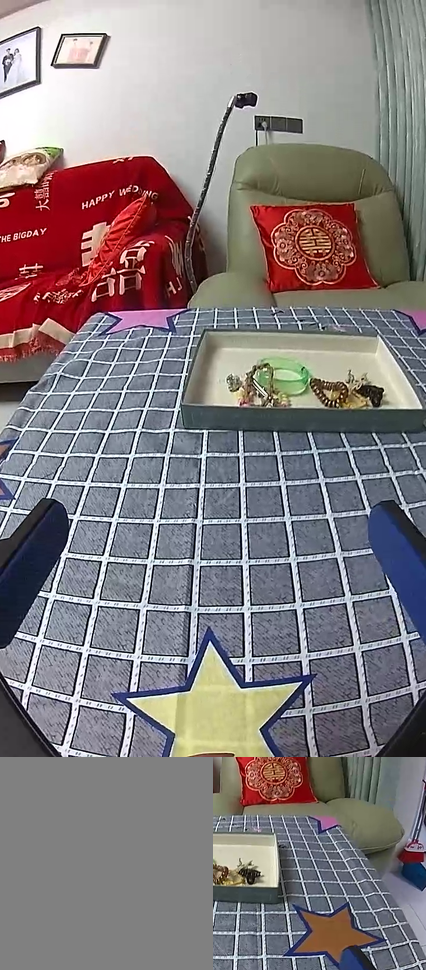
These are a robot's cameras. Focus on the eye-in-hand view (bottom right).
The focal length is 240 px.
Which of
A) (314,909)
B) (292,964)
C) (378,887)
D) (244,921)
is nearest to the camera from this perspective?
(292,964)

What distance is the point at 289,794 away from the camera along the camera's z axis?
3.913ft

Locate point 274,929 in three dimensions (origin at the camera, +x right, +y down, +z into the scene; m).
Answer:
(-0.064, 0.098, 0.333)

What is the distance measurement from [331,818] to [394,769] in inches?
26.26

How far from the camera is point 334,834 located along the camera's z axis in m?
0.667

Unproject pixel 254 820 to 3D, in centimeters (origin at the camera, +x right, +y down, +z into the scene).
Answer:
(-18.9, -12.9, 67.2)

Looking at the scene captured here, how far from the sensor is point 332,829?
2.275 ft

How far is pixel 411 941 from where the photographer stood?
35.8 centimetres

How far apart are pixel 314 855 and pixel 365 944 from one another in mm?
263

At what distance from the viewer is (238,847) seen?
20.57 inches

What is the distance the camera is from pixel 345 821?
1.038 metres

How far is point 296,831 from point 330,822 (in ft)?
0.474

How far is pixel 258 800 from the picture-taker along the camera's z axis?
1.154 m

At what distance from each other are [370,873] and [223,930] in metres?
0.339

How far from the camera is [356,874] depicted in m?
0.509

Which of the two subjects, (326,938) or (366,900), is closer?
(326,938)

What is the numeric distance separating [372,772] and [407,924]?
1.093 m

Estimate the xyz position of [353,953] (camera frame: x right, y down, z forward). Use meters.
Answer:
(0.018, 0.040, 0.104)

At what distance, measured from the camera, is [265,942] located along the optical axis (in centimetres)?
30.7

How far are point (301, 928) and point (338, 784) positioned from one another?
1.261 meters

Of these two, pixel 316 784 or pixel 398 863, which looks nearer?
pixel 316 784

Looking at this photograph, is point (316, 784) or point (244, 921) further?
point (316, 784)

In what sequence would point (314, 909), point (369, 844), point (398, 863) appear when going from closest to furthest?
1. point (314, 909)
2. point (369, 844)
3. point (398, 863)
